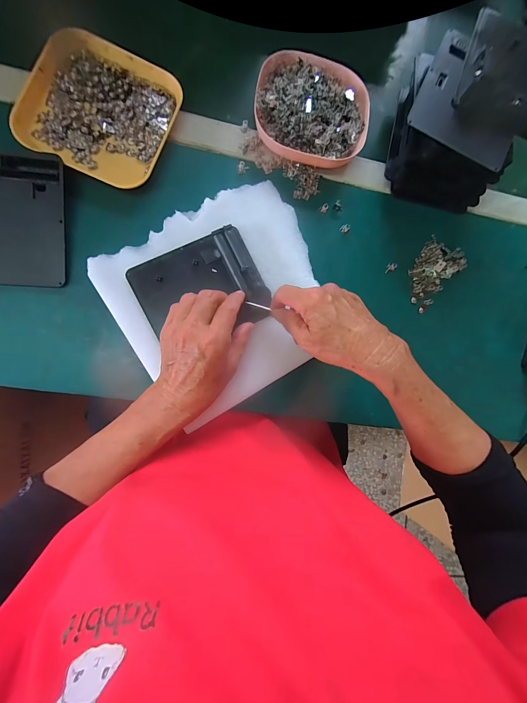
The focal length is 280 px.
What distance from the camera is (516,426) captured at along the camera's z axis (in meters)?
0.388

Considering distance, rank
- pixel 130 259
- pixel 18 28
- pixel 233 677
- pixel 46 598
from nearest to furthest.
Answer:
1. pixel 233 677
2. pixel 46 598
3. pixel 130 259
4. pixel 18 28

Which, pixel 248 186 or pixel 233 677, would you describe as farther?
pixel 248 186

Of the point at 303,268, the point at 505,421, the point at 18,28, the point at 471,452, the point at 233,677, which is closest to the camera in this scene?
the point at 233,677

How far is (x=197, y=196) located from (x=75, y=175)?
0.126 meters

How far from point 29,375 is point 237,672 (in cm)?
32.8

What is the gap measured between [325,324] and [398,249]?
0.663 ft

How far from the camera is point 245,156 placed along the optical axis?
0.342 m

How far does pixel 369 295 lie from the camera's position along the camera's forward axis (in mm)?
367

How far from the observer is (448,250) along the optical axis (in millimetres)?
375

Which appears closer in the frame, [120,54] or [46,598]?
[46,598]

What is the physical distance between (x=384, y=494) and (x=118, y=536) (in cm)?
117.1

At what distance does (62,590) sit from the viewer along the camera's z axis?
0.176m

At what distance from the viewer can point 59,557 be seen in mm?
194

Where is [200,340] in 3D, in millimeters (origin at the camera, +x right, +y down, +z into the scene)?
(-56, -9, 250)

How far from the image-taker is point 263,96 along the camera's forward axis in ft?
1.052

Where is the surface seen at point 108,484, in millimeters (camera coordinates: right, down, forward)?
(-135, 116, 245)

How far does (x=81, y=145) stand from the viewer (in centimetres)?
31.1

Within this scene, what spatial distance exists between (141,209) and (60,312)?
0.144 meters

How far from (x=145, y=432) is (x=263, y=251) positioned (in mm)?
234

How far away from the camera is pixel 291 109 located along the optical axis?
324 millimetres

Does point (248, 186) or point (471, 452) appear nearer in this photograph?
point (471, 452)

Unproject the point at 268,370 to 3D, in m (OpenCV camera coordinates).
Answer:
(0.006, 0.022, 0.321)
